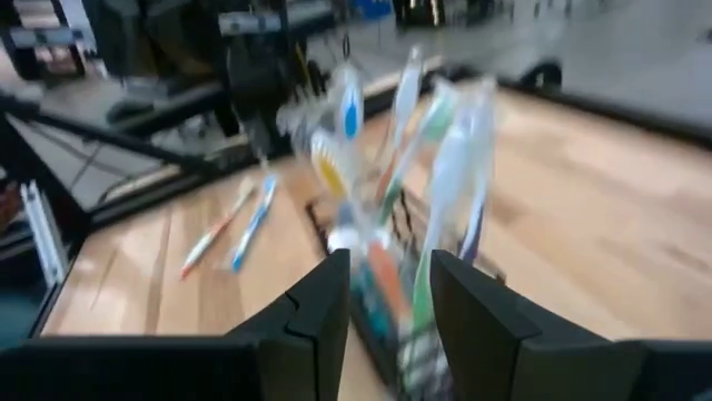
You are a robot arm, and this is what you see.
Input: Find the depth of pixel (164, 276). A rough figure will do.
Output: I'd say 43 centimeters.
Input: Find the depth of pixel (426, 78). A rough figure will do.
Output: I'd say 71 centimeters.
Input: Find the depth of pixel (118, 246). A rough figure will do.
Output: I'd say 52 centimeters.
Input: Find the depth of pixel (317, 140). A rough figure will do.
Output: I'd say 24 centimeters.
